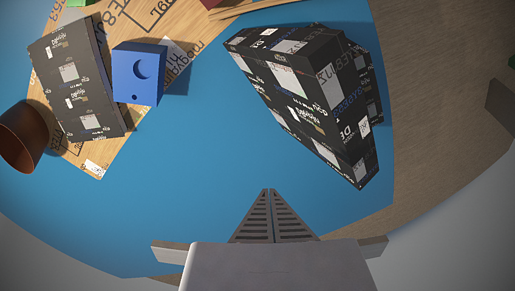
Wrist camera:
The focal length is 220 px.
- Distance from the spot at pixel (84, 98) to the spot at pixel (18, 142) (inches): 11
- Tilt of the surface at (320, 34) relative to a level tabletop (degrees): 90
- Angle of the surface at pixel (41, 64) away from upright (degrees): 90
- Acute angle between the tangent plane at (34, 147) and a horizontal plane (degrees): 87
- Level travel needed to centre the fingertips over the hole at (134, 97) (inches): 6
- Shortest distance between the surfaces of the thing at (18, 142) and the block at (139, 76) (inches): 9
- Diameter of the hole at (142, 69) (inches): 1
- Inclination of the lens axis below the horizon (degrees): 47
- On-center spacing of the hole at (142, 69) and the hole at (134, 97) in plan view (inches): 2
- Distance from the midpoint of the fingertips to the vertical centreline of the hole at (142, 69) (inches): 6
